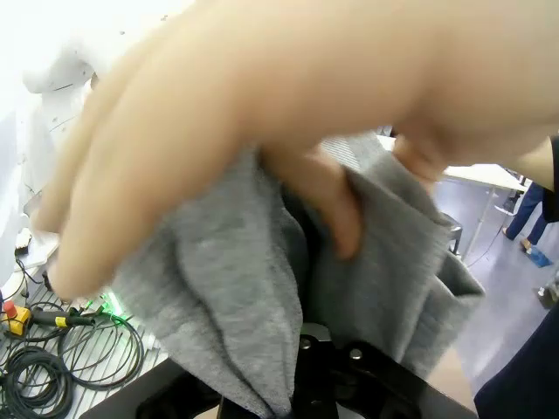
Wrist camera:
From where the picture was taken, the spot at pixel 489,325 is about 1.77 m away.
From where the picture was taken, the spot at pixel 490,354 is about 1.54 m away.
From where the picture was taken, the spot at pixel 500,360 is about 1.49 m away.
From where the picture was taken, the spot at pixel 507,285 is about 2.14 m away.
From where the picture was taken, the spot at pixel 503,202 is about 3.41 m away.
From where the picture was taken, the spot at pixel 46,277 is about 0.77 m away.
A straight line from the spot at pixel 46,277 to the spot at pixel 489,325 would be 2.46 m long.
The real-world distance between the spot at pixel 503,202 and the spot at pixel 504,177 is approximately 2.13 m.
